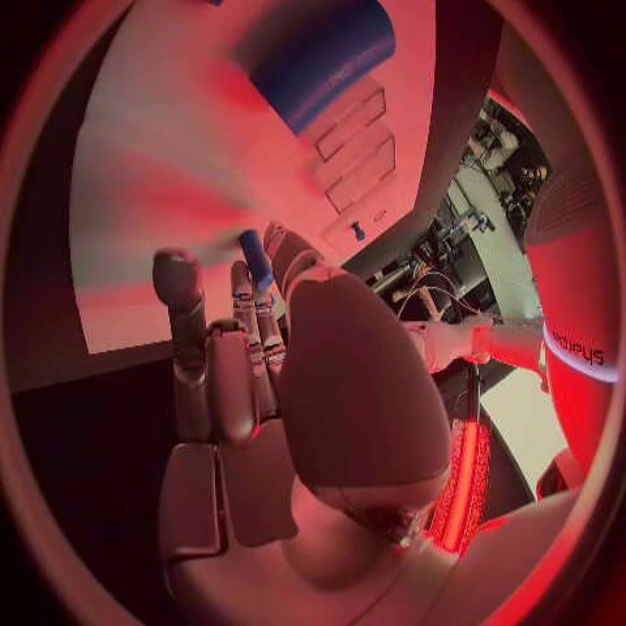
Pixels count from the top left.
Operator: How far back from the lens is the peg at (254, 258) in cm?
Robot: 12.6
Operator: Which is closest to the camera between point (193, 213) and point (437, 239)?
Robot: point (193, 213)
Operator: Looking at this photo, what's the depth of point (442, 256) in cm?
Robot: 55.7
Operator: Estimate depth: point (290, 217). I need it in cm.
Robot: 15.6
